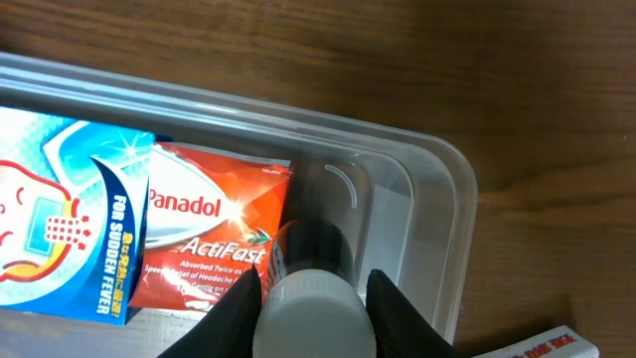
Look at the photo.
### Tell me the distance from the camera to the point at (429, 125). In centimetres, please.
20.1

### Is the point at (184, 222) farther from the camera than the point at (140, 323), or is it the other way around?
point at (140, 323)

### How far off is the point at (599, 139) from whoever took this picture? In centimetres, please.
20.8

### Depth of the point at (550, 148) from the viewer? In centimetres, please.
20.6

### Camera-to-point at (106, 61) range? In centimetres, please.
18.9

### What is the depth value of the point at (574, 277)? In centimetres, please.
21.3

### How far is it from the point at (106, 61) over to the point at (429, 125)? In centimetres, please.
19.9

